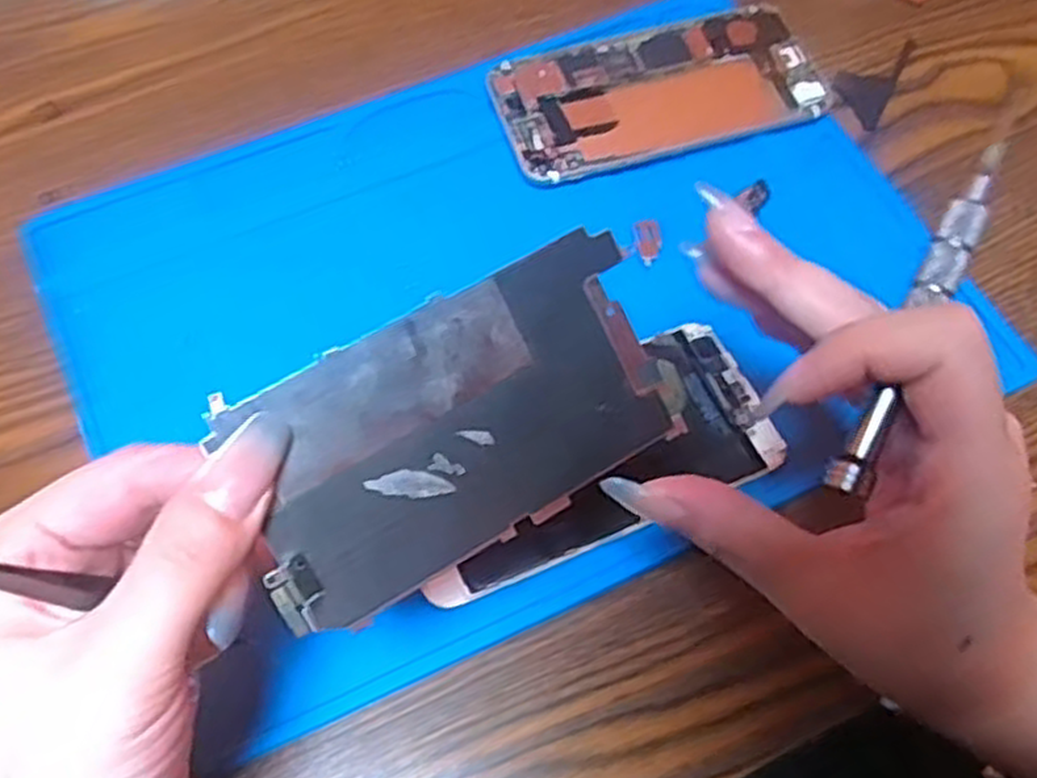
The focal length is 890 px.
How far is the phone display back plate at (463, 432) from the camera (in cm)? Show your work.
Edges: (264, 575), (659, 379)
True size ≈ 10.7 cm
Apparent size = √((659 − 264)² + (575 − 379)²) = 441 px
Distance = focal length × true size ÷ apparent size = 890 × 10.7 ÷ 441 = 21.6 cm
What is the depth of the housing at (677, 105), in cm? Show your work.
Edges: (504, 134), (808, 57)
True size ≈ 13.3 cm
Apparent size = √((808 − 504)² + (134 − 57)²) = 314 px
Distance = focal length × true size ÷ apparent size = 890 × 13.3 ÷ 314 = 37.7 cm
